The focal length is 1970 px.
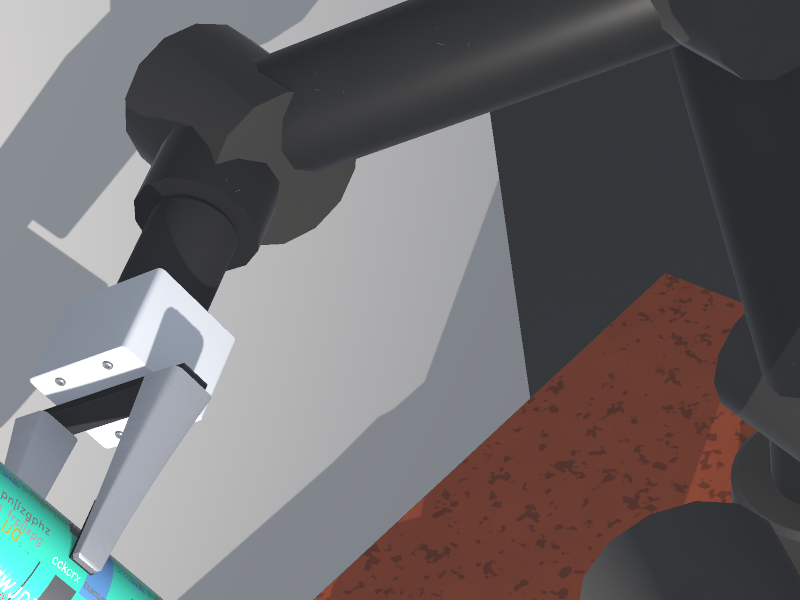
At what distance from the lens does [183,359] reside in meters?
0.924

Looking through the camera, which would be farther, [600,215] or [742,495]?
[600,215]

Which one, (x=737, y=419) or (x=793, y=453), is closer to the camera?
(x=793, y=453)

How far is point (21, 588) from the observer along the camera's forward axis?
2.716 feet

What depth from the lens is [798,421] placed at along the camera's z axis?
1.111 metres

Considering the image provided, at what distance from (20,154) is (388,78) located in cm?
26.9

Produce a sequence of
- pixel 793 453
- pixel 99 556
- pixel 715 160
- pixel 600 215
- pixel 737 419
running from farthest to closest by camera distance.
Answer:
pixel 600 215, pixel 737 419, pixel 793 453, pixel 715 160, pixel 99 556

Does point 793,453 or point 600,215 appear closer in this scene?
point 793,453

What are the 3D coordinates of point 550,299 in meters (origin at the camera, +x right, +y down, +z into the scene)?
(0.197, -0.001, 2.571)

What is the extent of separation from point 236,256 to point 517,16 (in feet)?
0.640

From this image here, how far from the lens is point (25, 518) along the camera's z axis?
83.1cm

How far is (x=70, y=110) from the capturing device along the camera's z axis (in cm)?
115.1

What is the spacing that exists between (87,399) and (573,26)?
29.0 centimetres

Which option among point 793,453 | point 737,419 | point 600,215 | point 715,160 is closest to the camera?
point 715,160

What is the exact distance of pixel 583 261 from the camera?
2623mm

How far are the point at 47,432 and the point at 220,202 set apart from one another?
144 millimetres

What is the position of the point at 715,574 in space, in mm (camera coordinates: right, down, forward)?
(97, 84, 605)

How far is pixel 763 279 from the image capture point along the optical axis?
1.044 metres

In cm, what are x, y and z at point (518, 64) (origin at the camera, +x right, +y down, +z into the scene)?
(5.7, -11.4, 94.8)

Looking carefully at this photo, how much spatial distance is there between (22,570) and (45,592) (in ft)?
0.049

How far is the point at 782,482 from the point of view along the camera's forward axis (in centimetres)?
117.5

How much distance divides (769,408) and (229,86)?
1.205 feet

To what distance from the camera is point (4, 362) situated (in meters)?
1.179
